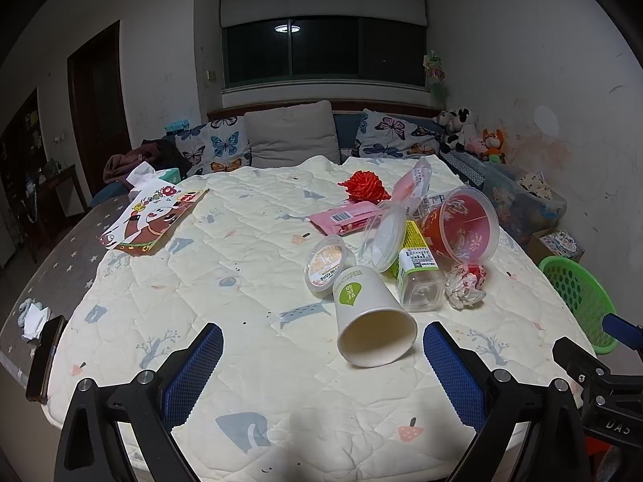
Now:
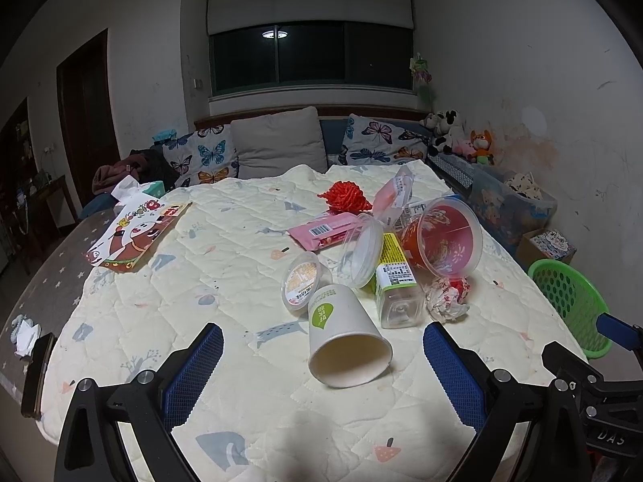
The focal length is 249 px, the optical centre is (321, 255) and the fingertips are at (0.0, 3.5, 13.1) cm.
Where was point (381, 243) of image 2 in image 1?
[404, 229]
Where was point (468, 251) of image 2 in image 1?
[485, 240]
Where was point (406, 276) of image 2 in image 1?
[428, 260]
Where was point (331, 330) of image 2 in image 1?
[360, 307]
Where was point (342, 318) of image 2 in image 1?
[369, 296]
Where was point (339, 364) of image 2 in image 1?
[365, 343]
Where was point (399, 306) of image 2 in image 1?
[420, 289]
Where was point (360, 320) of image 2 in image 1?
[386, 299]
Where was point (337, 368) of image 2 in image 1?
[363, 347]
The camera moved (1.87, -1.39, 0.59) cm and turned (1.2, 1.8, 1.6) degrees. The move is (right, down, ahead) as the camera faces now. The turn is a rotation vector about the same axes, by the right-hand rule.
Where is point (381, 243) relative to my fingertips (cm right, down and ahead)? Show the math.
Match in image 1: (404, 229)
Lens distortion: too large to triangulate
Depth by eye ~ 27.4 cm
Right of the camera ~ 6.8 cm
Down from the camera ~ -1.3 cm
Offset = (right, down, depth) - fingertips = (6.8, -1.3, 27.4) - (0.0, 3.5, 13.1) = (6.8, -4.8, 14.3) cm
Would closing now pinch that exact spot? no
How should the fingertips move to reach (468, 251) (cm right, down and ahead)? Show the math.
Match in image 1: (485, 240)
Lens distortion: too large to triangulate
Depth by eye ~ 25.7 cm
Right of the camera ~ 17.4 cm
Down from the camera ~ -0.4 cm
Offset = (right, down, depth) - fingertips = (17.4, -0.4, 25.7) - (0.0, 3.5, 13.1) = (17.4, -3.9, 12.6) cm
Would closing now pinch that exact spot? no
